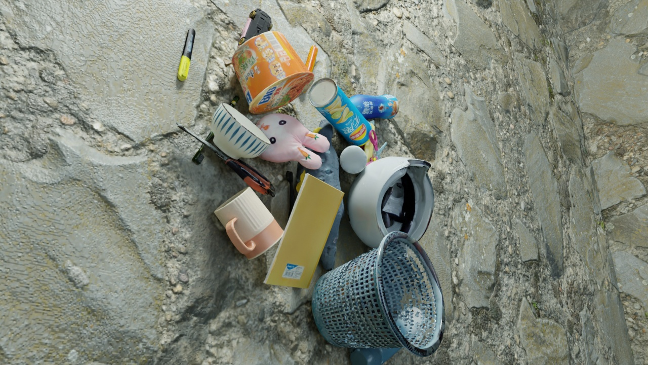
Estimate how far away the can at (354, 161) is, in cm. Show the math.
Edges: (353, 145), (353, 174)
Actual size across the view ≈ 6.5 cm
Apparent size = 174 - 145 = 29 px
Focal length ≈ 460 px
Distance from the camera = focal length · actual size / apparent size = 460 · 6.5 / 29 = 103.1 cm
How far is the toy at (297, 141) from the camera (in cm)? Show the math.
Edges: (258, 127), (329, 141)
Actual size across the view ≈ 14.7 cm
Apparent size = √((329 - 258)² + (141 - 127)²) = 72 px
Distance from the camera = focal length · actual size / apparent size = 460 · 14.7 / 72 = 93.9 cm
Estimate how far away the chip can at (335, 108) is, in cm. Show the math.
Edges: (313, 83), (364, 144)
Actual size across the view ≈ 18.1 cm
Apparent size = √((364 - 313)² + (144 - 83)²) = 80 px
Distance from the camera = focal length · actual size / apparent size = 460 · 18.1 / 80 = 104.1 cm
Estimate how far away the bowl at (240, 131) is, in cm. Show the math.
Edges: (215, 109), (264, 150)
Actual size across the view ≈ 11.8 cm
Apparent size = √((264 - 215)² + (150 - 109)²) = 64 px
Distance from the camera = focal length · actual size / apparent size = 460 · 11.8 / 64 = 84.8 cm
